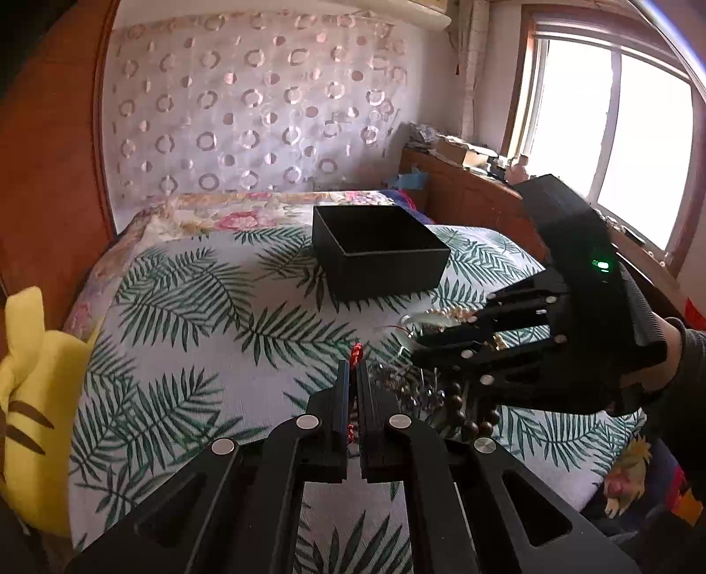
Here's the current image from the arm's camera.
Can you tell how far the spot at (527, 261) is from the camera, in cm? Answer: 43.4
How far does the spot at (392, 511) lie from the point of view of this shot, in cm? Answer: 13.2
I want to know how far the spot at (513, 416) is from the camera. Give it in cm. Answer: 19.1
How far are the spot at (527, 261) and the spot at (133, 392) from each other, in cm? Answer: 59.8
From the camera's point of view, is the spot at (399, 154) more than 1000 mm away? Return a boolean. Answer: true
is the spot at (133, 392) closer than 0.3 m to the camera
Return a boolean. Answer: true
